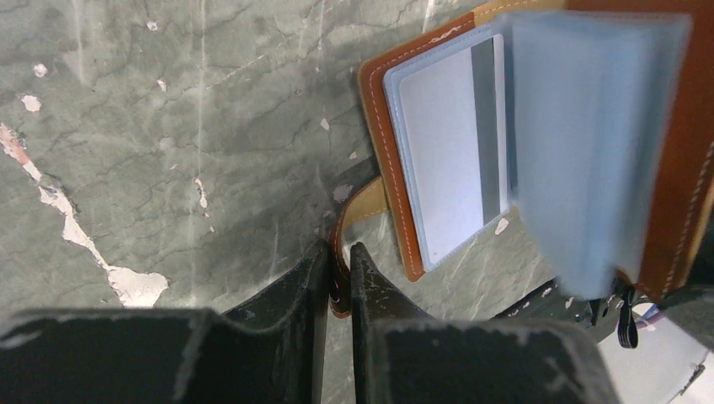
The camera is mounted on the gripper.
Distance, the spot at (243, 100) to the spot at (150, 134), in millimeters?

29

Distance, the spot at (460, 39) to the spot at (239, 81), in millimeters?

80

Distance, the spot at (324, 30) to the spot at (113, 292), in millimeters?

111

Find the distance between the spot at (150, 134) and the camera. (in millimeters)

106

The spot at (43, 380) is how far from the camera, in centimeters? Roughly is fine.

3

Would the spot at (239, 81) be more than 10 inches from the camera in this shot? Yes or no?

no

